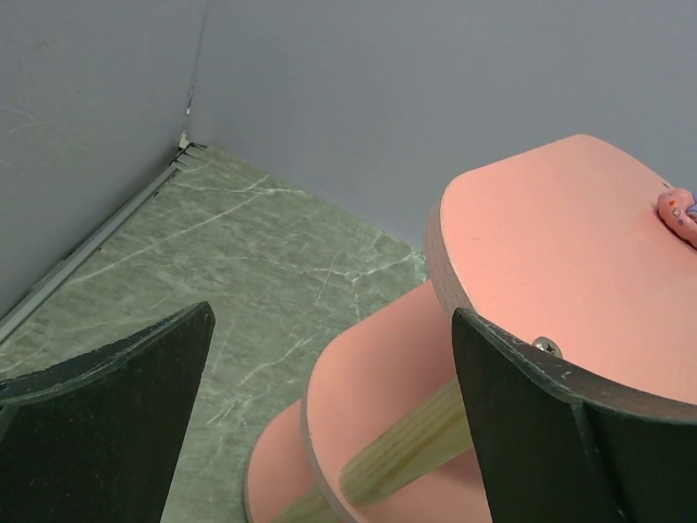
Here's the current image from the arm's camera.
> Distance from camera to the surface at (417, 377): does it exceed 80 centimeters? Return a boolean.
False
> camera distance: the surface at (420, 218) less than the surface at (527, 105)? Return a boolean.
False
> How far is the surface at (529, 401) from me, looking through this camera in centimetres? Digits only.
8.4
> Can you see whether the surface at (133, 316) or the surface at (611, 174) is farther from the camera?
surface at (133, 316)
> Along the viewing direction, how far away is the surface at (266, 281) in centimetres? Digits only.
60.4
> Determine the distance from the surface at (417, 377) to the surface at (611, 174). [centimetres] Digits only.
23.5
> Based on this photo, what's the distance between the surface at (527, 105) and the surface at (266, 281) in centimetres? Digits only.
45.1
